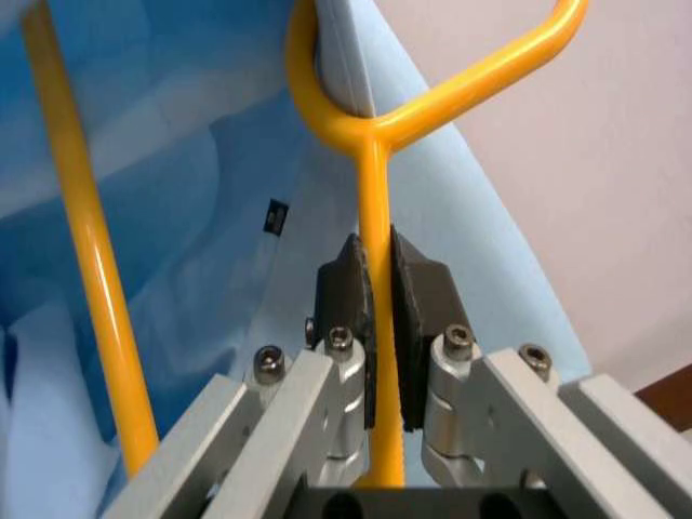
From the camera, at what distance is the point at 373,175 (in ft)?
0.44

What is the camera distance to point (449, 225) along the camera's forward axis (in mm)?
351

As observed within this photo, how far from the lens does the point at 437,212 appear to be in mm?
350

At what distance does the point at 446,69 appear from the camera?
0.52 meters

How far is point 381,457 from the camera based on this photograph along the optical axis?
0.399 feet

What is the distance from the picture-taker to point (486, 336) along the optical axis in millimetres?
358

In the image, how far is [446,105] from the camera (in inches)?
5.46

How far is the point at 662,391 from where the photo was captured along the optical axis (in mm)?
519

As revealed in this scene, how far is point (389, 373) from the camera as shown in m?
0.12
